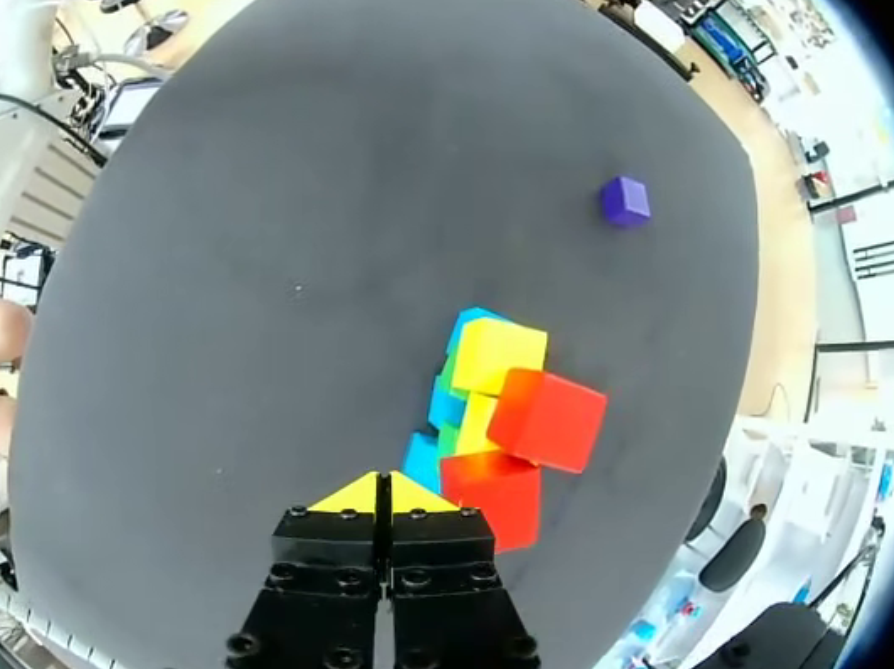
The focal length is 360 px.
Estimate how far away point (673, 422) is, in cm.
23.8
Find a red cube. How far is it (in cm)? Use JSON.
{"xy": [545, 422], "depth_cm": 11.0}
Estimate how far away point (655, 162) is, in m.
0.247
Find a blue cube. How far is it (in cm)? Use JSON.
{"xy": [422, 455], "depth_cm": 20.3}
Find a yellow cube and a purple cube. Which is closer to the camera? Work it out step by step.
Yellow cube: at (493, 346), depth ~ 13.7 cm
Purple cube: at (624, 198), depth ~ 21.8 cm
Depths: 13.7 < 21.8
Answer: yellow cube
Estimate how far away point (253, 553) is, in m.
0.207
